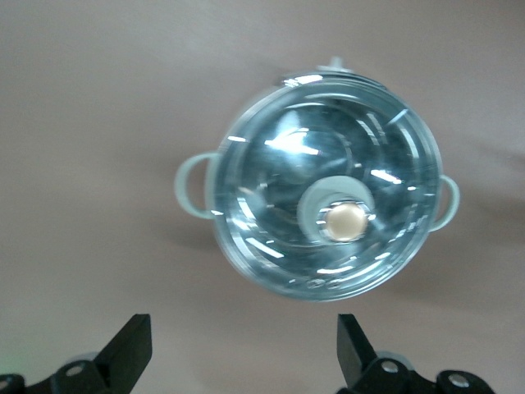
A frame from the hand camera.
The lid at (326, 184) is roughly 23.4 cm across.
